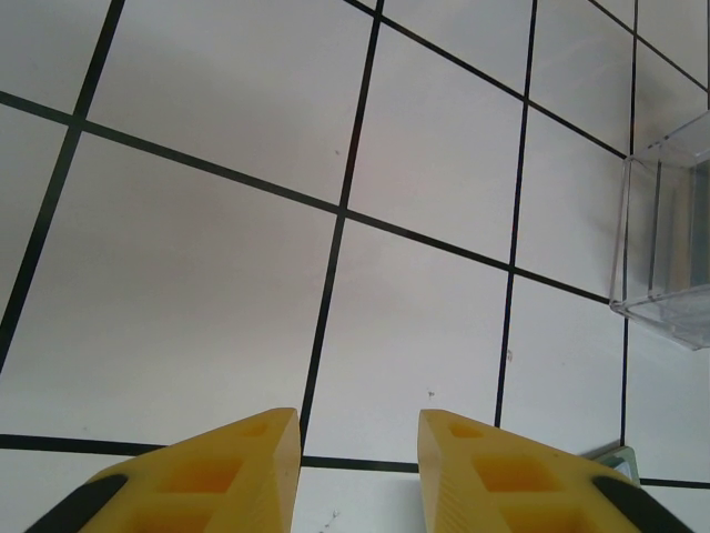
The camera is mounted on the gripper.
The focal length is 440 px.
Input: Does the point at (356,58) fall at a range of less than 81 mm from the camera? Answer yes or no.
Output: No.
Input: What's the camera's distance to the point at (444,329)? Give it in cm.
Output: Its depth is about 20.3 cm.
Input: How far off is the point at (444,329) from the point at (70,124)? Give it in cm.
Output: Best guess: 16.6 cm.
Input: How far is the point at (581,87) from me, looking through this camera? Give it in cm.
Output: It's about 27.6 cm away.
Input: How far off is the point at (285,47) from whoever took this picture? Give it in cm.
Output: Roughly 18.3 cm.
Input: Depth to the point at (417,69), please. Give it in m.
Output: Close to 0.215 m.
